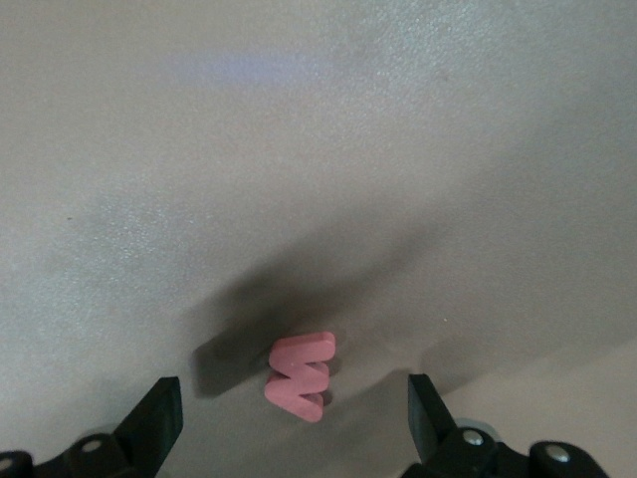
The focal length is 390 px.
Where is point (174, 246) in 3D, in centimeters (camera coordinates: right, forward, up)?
(-5.5, 14.4, -0.2)

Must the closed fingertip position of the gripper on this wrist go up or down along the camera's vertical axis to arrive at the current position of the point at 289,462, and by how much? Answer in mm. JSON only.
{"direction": "down", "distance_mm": 36}

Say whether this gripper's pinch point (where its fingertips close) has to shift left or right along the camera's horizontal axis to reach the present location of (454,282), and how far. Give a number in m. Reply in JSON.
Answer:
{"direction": "right", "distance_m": 0.061}

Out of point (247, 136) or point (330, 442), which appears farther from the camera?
point (330, 442)

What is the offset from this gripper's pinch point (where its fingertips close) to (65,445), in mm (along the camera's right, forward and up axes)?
(-101, 3, -30)

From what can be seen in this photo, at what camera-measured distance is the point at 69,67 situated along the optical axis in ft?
0.429

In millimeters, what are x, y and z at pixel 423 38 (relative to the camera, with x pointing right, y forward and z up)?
(34, 125, 66)

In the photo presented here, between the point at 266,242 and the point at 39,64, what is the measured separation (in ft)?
0.323

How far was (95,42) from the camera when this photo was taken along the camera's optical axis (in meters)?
0.129

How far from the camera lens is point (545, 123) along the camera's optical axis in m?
0.130

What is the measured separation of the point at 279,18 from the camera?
0.411 feet

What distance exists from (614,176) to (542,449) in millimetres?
96

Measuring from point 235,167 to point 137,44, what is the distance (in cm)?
5.2

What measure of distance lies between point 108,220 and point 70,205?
0.050 ft

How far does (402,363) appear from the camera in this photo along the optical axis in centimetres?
15.2

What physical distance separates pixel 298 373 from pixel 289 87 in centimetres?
10.4

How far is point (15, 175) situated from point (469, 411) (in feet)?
0.648

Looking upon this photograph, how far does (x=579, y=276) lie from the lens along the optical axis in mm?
142

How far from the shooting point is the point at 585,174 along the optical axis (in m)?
0.134

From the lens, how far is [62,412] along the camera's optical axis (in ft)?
0.535

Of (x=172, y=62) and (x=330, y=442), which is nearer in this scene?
(x=172, y=62)

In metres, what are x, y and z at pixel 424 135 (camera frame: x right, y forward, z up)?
(0.036, 0.132, 0.036)

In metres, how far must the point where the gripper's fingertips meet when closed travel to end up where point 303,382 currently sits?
0.018

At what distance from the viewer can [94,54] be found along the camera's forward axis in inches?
5.10
